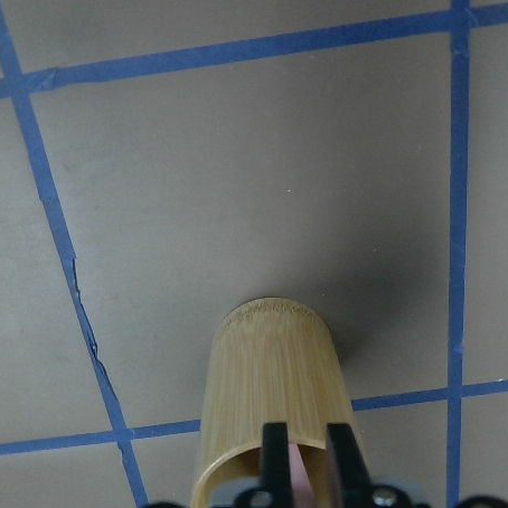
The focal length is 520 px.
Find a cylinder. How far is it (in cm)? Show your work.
Location: (273, 368)
Edge pixels: (204, 403), (353, 420)
Apparent span = √((353 - 204)² + (420 - 403)²) = 150 px
Physical span ≈ 7.7 cm
Depth = focal length × physical span / apparent span = 520 × 7.7 / 150 = 26.7 cm
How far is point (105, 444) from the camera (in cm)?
37.6
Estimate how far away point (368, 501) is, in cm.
11.2
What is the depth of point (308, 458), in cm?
29.8
